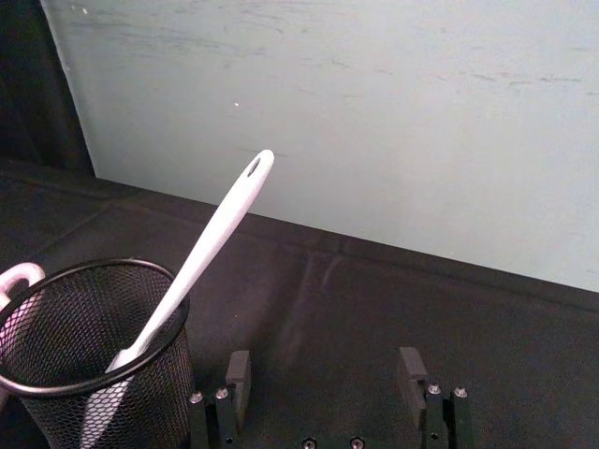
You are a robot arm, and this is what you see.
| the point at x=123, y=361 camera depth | 19.8 centimetres |
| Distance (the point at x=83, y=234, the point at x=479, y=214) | 62.9 centimetres |
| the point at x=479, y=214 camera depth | 67.0 centimetres |
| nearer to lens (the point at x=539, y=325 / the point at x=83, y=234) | The point at x=539, y=325 |
